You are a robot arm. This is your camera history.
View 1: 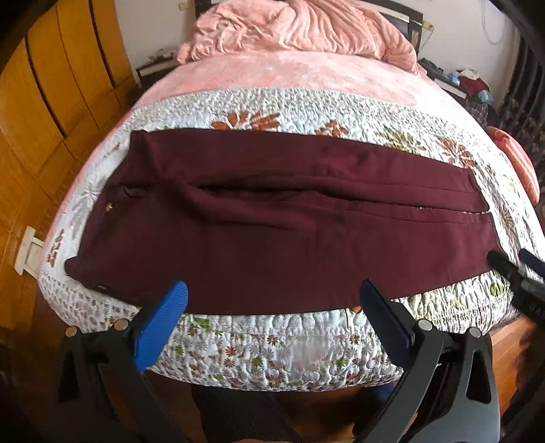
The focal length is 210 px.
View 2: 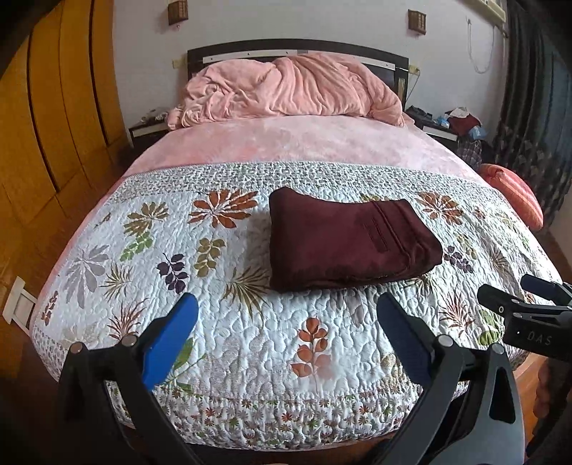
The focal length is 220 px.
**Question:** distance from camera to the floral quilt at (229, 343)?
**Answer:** roughly 27.9 cm

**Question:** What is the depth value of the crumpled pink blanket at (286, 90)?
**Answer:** roughly 107.2 cm

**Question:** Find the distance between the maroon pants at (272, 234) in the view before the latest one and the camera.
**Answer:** roughly 28.3 cm

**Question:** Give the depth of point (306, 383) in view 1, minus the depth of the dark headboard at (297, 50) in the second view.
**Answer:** -111.3 cm

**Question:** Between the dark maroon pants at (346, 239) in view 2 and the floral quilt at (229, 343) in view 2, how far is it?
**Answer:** roughly 24.4 cm

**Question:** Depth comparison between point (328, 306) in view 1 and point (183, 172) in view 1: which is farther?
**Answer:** point (183, 172) in view 1

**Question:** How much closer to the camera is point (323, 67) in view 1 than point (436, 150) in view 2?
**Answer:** 21.9 cm

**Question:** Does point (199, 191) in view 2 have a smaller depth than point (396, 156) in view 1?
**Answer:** no

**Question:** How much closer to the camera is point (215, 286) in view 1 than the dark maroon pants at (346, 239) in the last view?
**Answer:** 10.3 cm

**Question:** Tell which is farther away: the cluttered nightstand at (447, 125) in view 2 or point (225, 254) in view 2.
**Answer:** the cluttered nightstand at (447, 125) in view 2

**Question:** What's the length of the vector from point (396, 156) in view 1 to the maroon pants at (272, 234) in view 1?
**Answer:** roughly 31.6 cm

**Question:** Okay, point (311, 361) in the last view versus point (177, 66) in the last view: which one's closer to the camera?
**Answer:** point (311, 361) in the last view

